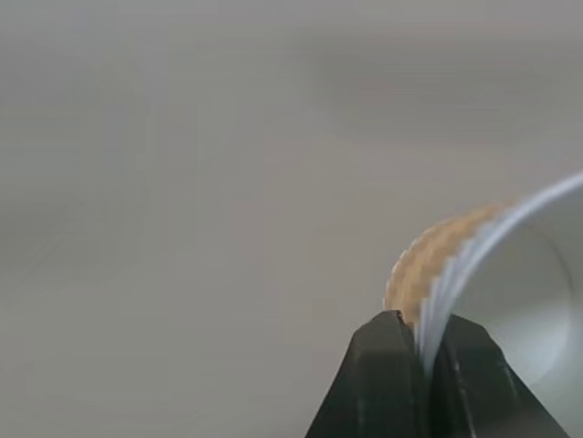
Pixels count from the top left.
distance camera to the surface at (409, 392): 6.7 cm
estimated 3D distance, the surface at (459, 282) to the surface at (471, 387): 1.8 cm
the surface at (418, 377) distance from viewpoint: 7.2 cm
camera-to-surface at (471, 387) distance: 6.6 cm
